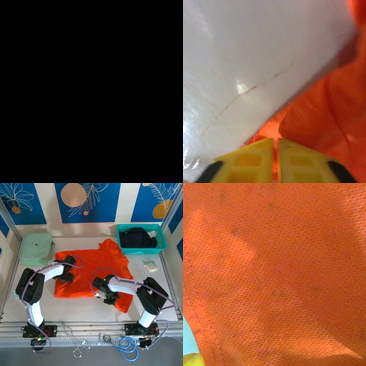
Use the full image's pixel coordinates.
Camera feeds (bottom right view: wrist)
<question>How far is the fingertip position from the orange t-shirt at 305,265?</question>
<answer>About 44 mm.</answer>
